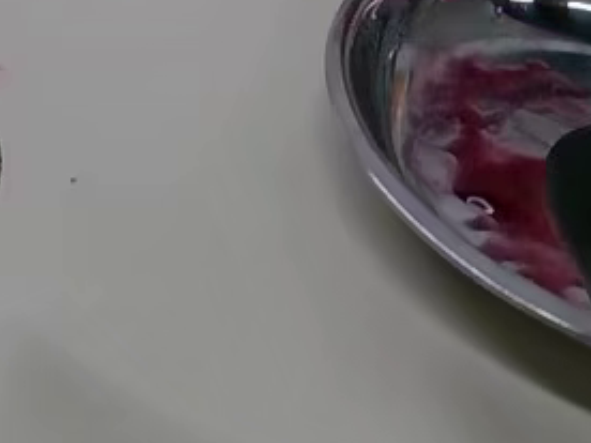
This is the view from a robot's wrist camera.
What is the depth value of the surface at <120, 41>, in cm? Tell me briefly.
21.9 centimetres from the camera.
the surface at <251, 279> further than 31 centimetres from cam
no
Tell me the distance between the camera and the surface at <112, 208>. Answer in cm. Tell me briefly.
Looks like 18.2 centimetres.
